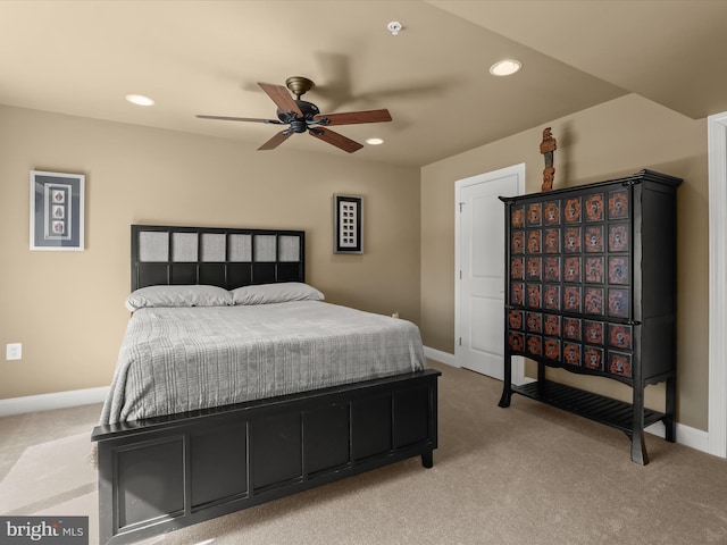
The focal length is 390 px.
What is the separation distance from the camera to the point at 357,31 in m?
2.13

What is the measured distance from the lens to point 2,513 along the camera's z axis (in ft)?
6.30

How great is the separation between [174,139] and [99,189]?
805 mm

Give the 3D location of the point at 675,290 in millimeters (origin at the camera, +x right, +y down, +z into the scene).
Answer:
(2155, 122, 2729)

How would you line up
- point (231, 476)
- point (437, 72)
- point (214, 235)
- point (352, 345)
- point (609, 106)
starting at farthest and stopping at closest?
point (214, 235), point (609, 106), point (437, 72), point (352, 345), point (231, 476)

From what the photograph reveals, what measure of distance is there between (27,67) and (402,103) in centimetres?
255

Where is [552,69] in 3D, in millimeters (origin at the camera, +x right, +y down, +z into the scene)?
(1206, -1293, 2518)

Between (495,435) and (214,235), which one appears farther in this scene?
(214,235)

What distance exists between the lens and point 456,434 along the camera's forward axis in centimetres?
284

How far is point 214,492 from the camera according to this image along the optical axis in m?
1.73

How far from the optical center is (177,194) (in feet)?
12.4

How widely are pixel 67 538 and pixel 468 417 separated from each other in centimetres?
257

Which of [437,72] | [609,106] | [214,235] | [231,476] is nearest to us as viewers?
[231,476]

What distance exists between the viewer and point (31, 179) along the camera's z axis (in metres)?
3.23

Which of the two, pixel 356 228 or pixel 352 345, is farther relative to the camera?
pixel 356 228

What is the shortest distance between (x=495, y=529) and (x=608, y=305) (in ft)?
5.21

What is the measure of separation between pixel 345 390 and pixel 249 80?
2160 mm

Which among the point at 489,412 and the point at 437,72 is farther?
the point at 489,412

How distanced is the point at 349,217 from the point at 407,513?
3303 mm

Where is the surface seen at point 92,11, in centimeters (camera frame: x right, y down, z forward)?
(-137, -132, 199)

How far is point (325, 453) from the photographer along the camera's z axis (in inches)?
79.0

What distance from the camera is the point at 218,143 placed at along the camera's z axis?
13.0ft

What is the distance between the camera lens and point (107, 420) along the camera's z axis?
158 centimetres
